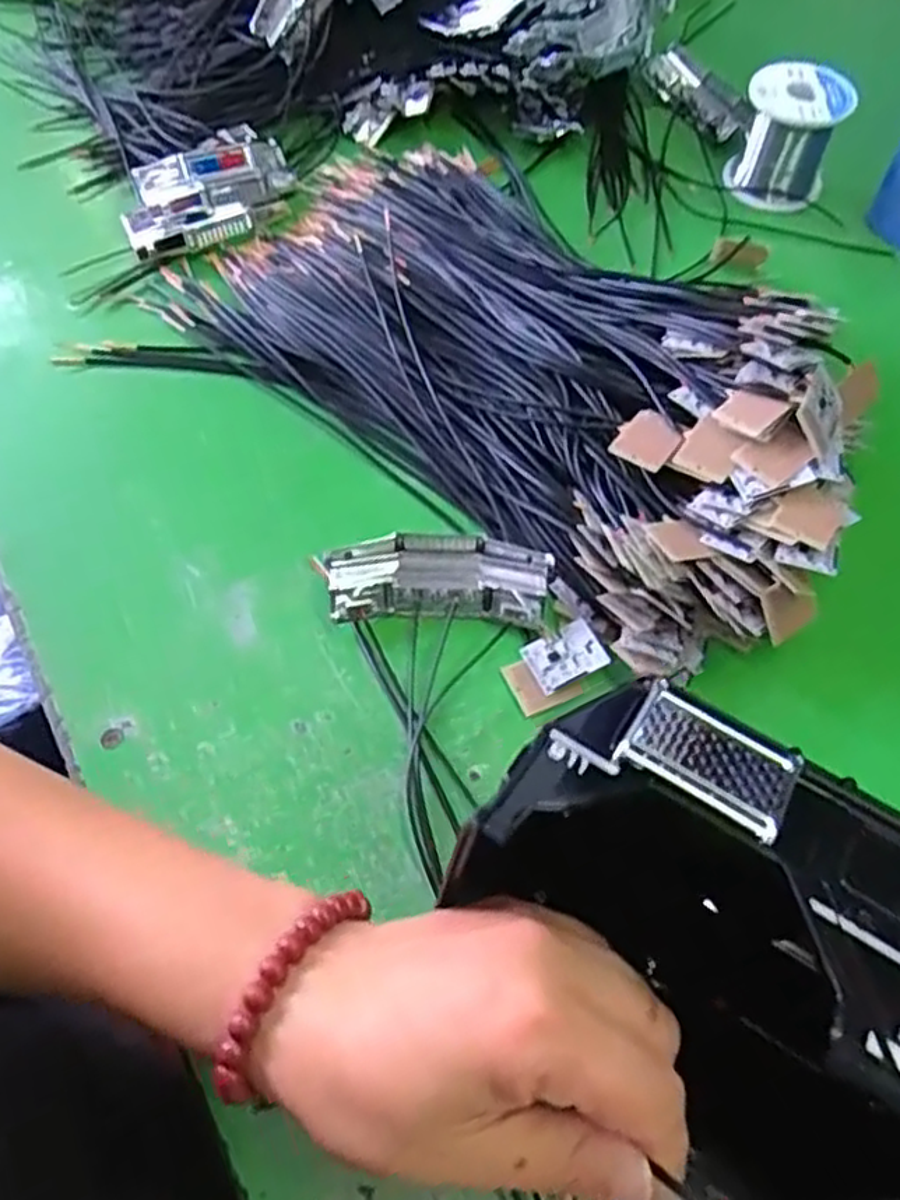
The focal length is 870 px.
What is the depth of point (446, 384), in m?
0.417
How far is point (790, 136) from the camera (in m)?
0.521
